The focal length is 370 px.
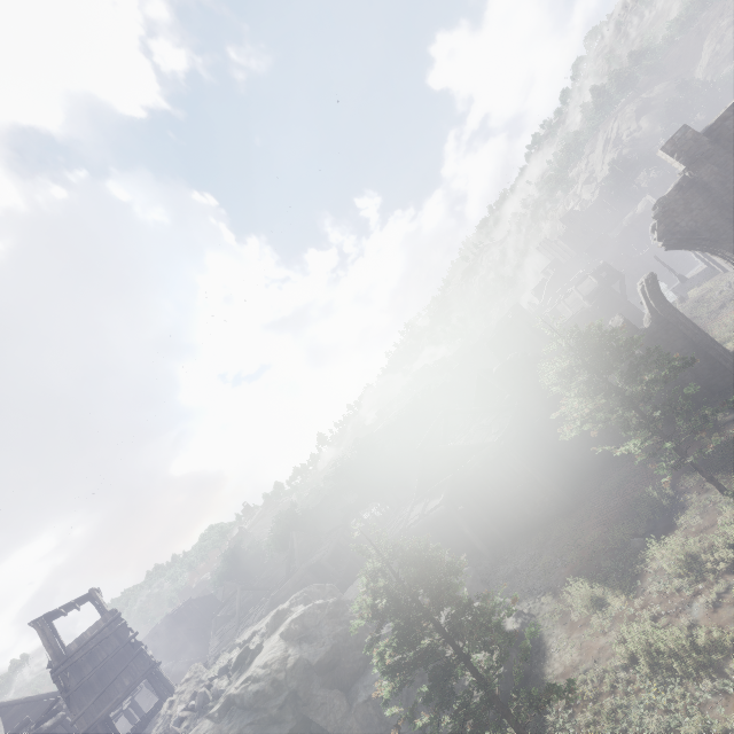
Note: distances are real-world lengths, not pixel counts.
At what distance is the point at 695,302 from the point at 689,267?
32.7 metres

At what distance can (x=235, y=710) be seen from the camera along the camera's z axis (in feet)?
45.6

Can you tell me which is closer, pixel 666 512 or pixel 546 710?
pixel 546 710

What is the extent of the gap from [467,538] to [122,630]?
841 inches

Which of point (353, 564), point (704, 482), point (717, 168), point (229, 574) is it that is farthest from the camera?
point (229, 574)

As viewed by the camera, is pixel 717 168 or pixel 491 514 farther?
pixel 491 514

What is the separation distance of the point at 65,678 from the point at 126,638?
2.81m

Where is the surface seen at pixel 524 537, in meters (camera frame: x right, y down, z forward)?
(9.49, 10.25, 22.09)

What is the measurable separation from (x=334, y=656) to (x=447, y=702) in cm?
901

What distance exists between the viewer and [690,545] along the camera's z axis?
12.9 m

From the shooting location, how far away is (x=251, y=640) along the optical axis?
18391mm

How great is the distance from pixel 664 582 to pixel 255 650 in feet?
53.2

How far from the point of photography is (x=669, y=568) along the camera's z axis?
12547mm

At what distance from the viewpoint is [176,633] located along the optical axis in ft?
216

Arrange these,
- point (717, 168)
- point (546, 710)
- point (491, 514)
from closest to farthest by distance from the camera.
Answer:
point (546, 710), point (717, 168), point (491, 514)

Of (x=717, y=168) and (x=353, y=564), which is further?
(x=353, y=564)

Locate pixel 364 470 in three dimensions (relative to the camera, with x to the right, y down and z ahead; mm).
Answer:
(-399, 14432, 51031)

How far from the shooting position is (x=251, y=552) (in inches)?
2960

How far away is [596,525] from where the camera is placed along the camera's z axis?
1780cm

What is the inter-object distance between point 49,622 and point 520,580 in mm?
27389

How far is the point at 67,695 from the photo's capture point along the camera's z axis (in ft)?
61.1

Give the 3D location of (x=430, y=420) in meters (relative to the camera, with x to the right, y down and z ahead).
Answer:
(8.03, 6.73, 46.31)

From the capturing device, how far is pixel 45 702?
26.4 m
